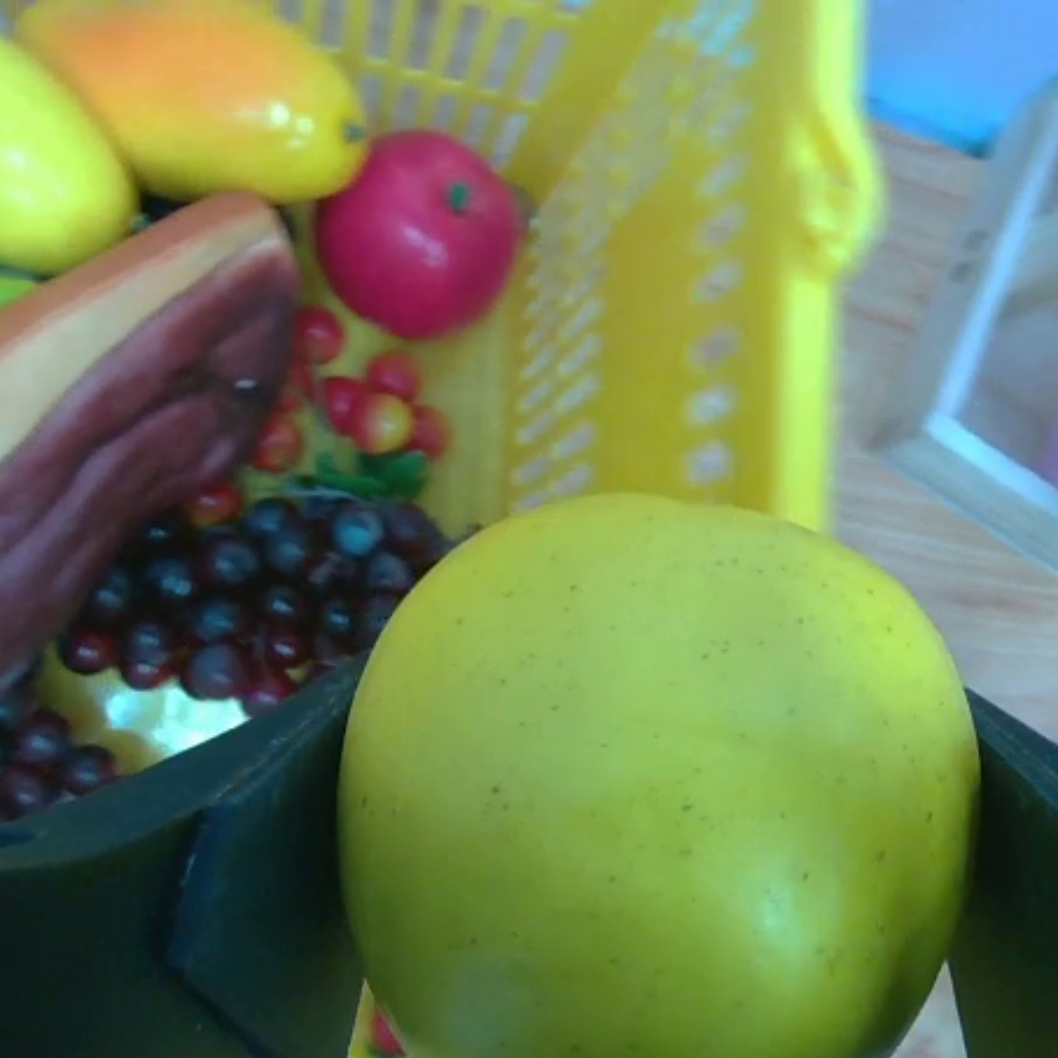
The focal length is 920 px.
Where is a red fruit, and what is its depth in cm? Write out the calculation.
Position in the image: (416, 239)
Edges: (354, 312), (486, 164)
Size in the image = √((486 - 354)² + (312 - 164)²) = 198 px
Actual size ≈ 7.7 cm
Distance from the camera = focal length × actual size / size in the image = 920 × 7.7 / 198 = 35.8 cm
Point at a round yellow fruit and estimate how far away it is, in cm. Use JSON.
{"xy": [662, 764], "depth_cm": 8.6}
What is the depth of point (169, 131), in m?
0.294
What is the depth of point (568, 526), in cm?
10.3
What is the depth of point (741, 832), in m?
0.085
